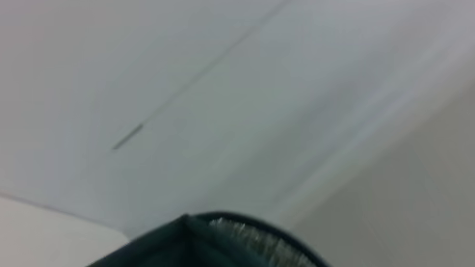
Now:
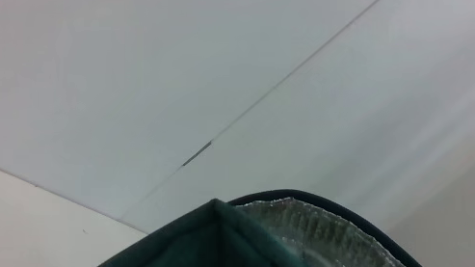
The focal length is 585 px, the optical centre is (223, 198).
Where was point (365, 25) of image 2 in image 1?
out of view
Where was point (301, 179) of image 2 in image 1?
[242, 152]
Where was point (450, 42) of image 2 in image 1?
[392, 11]
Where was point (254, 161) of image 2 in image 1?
[192, 138]
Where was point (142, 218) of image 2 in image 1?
[72, 202]
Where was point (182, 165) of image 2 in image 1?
[113, 147]
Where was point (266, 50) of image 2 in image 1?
[199, 27]
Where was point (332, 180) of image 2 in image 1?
[275, 151]
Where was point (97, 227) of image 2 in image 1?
[21, 218]
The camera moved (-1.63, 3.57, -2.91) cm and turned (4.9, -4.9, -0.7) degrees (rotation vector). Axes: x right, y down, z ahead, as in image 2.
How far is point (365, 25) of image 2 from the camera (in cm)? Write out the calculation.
In image 1: out of view, so can't triangulate
Depth by eye ≈ 65.6 cm
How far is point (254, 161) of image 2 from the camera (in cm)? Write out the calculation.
In image 1: (192, 138)
Lens distortion: small
With the camera's turn undone = (192, 138) rotated by (-4.9, 4.9, 0.7) degrees = (243, 188)
Shift in y = 188 − 161 = 27 px
Pixels from centre = 188 − 198 = -10 px
Depth = (focal length × move down − pixels from centre × move ahead) ÷ shift = (585 × 3.57 − (-10) × (-2.91)) ÷ 27 = (2088.45 − 29.1) ÷ 27 = 2059.35 ÷ 27 = 76.3 cm
